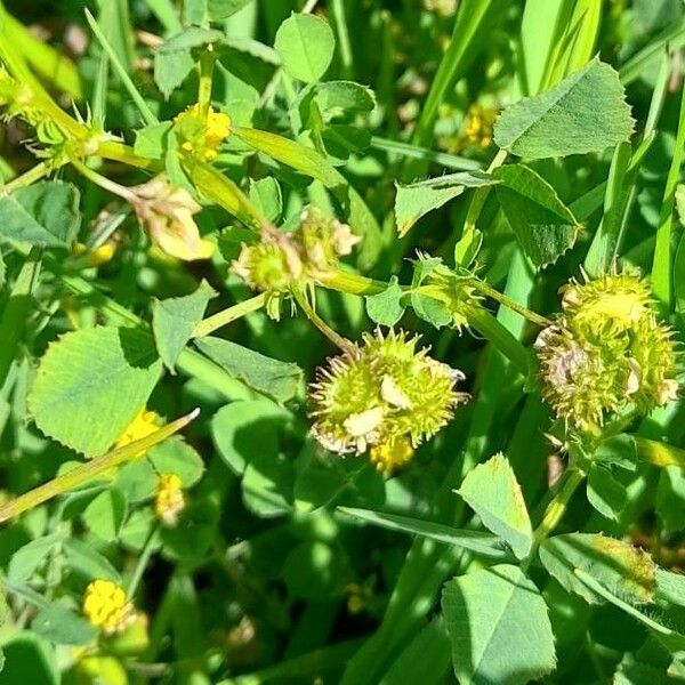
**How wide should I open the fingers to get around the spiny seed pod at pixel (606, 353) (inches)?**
0.5 in.

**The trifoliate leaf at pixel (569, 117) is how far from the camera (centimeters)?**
17.5 cm.

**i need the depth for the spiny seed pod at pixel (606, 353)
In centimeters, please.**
16.6 cm.

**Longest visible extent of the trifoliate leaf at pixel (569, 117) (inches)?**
0.5 in.

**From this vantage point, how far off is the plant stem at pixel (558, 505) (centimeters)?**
17.8 cm.

